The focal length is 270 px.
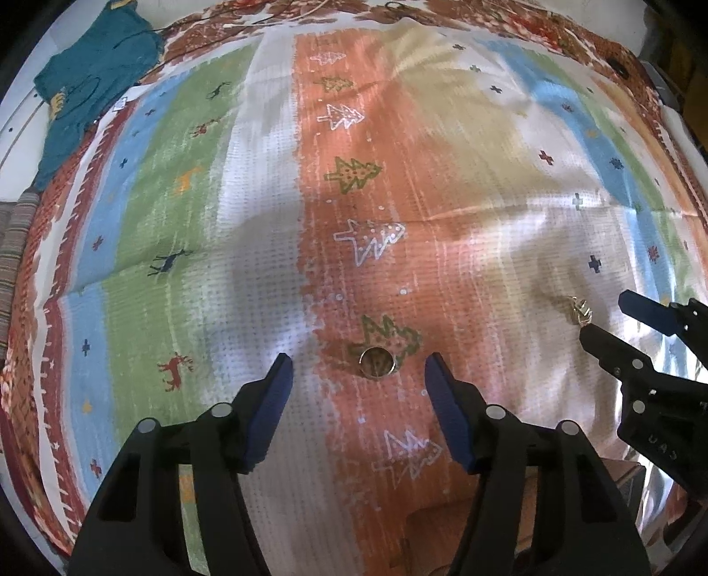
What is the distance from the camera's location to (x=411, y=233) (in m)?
0.168

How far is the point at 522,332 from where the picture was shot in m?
0.155

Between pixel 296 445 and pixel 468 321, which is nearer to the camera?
pixel 296 445

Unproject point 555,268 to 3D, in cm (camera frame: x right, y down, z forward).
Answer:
(14.8, -1.8, 16.6)

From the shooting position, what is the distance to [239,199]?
18.4 cm

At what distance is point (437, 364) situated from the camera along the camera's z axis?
10.7cm

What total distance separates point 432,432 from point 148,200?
0.298m

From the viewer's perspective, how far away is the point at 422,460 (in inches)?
5.27

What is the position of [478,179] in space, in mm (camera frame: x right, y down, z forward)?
(93, -88, 184)

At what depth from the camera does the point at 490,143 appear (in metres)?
0.197

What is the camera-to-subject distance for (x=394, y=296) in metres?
0.163

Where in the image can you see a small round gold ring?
(377, 362)

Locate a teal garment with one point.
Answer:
(95, 75)

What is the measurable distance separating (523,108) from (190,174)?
35.8 cm

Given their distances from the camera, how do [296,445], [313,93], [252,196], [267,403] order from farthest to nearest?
1. [313,93]
2. [252,196]
3. [296,445]
4. [267,403]

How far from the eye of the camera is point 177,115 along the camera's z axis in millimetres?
228

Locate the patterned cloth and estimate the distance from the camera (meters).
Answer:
(248, 186), 0.188 meters

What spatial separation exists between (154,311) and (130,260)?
0.066 m

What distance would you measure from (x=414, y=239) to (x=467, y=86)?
0.227 m

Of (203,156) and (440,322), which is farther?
(203,156)
